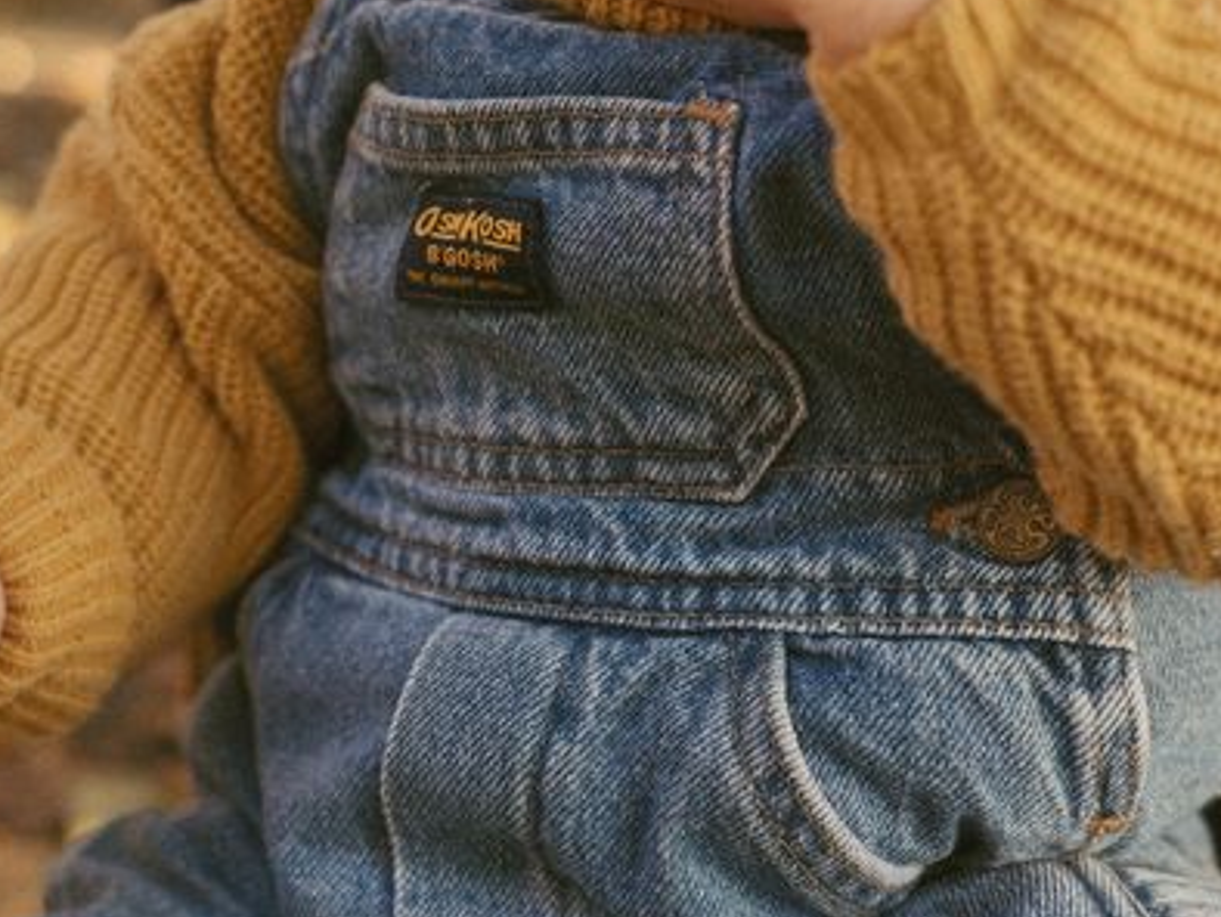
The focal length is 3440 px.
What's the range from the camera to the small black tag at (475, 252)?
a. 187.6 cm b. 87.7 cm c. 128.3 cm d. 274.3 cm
b.
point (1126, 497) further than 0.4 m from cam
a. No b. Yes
b.
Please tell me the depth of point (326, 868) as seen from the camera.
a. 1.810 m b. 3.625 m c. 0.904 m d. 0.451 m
c.
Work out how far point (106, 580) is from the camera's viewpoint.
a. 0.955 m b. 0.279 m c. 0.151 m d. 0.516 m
a.
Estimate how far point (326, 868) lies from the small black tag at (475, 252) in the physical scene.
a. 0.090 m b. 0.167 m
b.
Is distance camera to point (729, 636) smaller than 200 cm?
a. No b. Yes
b.
